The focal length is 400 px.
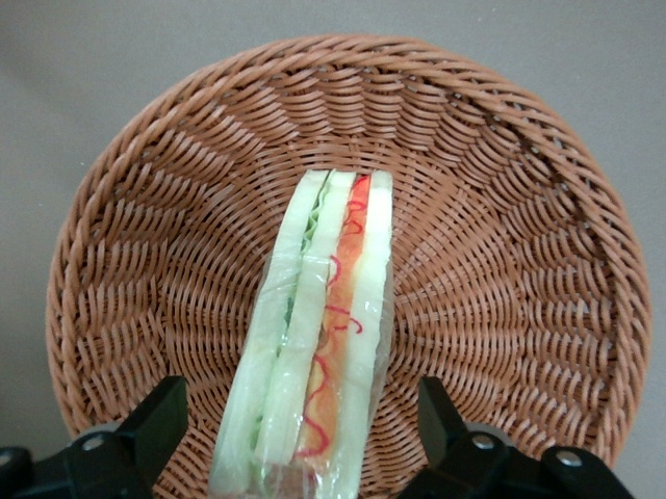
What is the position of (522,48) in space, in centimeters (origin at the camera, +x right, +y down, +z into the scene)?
(10.5, -11.7, 22.6)

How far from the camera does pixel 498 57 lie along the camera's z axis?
22.7 centimetres

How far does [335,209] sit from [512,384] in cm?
15.5

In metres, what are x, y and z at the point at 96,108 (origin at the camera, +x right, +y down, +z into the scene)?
(-0.142, -0.087, 0.237)

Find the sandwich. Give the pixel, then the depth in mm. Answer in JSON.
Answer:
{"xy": [317, 333], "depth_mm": 148}

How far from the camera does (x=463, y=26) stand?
0.225 metres

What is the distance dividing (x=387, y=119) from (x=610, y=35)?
0.451 ft

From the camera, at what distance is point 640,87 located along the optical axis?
0.746ft

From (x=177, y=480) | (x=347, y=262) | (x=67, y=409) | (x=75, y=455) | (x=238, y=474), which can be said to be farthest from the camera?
(x=177, y=480)

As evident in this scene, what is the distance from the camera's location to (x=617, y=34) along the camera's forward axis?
224mm

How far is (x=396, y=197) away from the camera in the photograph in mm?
221

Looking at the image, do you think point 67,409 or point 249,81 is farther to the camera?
point 67,409

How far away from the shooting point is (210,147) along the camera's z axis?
0.683 feet

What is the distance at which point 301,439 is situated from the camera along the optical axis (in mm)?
128

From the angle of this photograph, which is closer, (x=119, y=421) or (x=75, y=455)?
(x=75, y=455)

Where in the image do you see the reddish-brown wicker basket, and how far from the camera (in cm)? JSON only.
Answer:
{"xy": [500, 208], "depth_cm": 22.2}

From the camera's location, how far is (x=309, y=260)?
168mm

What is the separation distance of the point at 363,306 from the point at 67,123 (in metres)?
0.214
